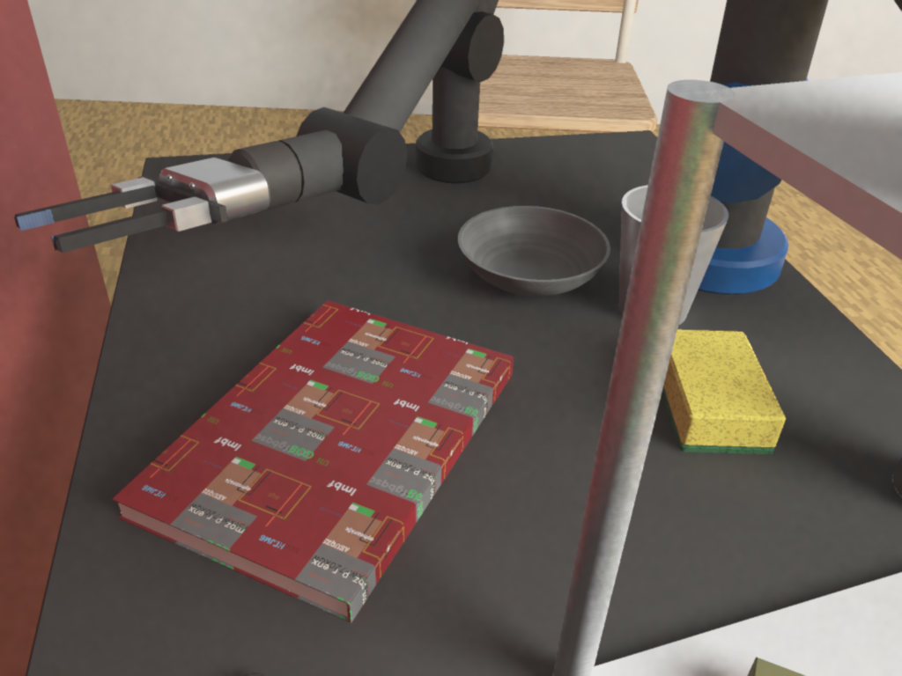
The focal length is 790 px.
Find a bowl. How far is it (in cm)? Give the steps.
Pixel: (533, 249)
Edge pixels: (462, 251), (609, 251)
Apparent size = 609 - 462 = 147 px
Physical size ≈ 13.5 cm
Distance from the camera = focal length × physical size / apparent size = 790 × 13.5 / 147 = 72.6 cm
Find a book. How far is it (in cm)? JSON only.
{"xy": [321, 455], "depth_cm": 52.3}
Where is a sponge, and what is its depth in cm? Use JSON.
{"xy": [720, 395], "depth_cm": 55.8}
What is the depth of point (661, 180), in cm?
24.1
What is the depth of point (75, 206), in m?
0.574
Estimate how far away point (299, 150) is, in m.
0.643
